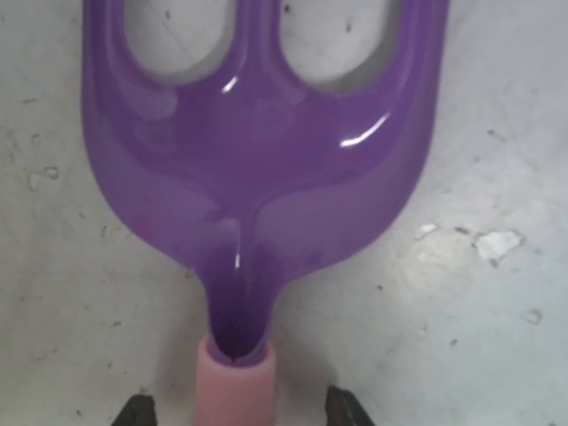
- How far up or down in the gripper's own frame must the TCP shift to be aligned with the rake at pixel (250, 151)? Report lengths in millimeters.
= up: 60
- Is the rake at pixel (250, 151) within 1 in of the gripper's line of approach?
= No.
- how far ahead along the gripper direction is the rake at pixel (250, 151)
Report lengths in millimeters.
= 8
